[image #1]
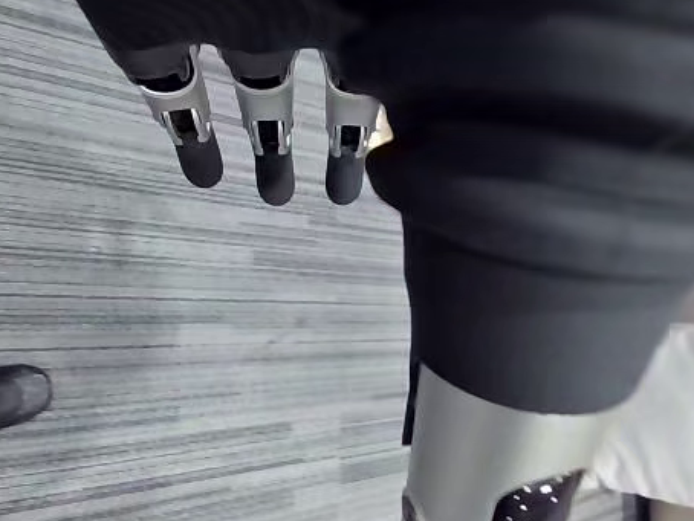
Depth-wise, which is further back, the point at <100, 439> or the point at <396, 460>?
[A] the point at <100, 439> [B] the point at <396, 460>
[B]
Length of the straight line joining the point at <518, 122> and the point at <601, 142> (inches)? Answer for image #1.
0.4 inches.
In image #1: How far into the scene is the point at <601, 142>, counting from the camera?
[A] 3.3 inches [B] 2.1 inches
[B]
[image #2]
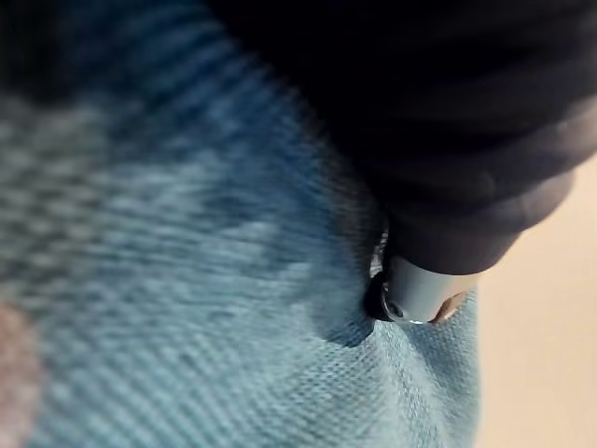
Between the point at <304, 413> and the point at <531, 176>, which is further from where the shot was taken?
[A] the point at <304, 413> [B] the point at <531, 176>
[A]
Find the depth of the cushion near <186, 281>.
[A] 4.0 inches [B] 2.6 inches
[B]
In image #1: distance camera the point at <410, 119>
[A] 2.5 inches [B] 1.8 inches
[A]
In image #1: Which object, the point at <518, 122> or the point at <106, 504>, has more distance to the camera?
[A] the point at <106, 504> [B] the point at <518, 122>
[A]
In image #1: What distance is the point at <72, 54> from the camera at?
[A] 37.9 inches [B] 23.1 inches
[B]
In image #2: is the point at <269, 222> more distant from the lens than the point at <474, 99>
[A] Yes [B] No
[A]
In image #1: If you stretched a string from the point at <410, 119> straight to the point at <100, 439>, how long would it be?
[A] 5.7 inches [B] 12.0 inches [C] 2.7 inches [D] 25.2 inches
[D]
